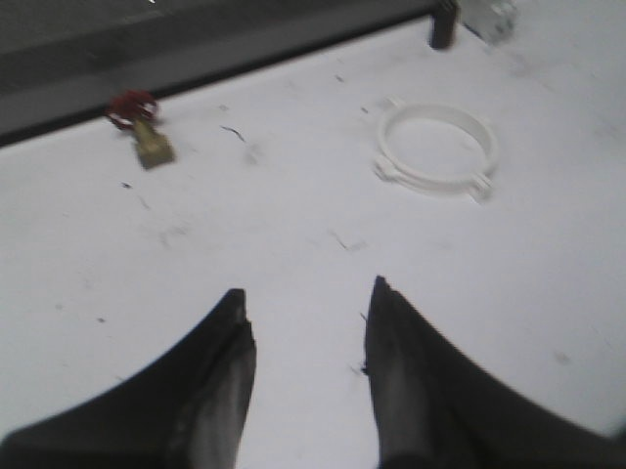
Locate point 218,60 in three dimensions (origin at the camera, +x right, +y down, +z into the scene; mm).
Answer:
(-111, -179, 563)

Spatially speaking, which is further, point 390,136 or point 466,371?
point 390,136

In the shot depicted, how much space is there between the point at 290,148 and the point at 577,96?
35.3 centimetres

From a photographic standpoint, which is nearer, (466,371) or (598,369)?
(466,371)

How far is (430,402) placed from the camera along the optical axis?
0.08 meters

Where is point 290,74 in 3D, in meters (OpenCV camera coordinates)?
(-0.029, -0.171, 0.594)

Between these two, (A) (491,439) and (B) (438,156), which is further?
(B) (438,156)

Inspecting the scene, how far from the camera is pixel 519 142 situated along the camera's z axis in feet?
1.71

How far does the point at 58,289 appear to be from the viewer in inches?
15.58

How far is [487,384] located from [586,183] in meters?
0.47

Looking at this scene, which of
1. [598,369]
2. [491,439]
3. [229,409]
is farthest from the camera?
[598,369]

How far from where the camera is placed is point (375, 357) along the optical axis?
0.12 metres

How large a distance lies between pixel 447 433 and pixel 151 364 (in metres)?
0.05

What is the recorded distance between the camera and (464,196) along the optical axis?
46.8cm

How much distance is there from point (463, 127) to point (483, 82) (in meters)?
0.10

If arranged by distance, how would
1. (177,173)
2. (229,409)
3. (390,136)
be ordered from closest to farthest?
(229,409) < (177,173) < (390,136)

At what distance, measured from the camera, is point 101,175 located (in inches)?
18.90

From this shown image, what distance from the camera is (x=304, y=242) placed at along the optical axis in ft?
1.41

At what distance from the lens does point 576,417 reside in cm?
33.3

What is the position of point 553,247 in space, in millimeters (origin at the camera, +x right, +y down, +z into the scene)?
(212, 31, 429)

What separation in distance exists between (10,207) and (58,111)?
12.1cm

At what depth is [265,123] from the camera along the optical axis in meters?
0.54

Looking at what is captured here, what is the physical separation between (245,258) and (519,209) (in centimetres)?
26.2
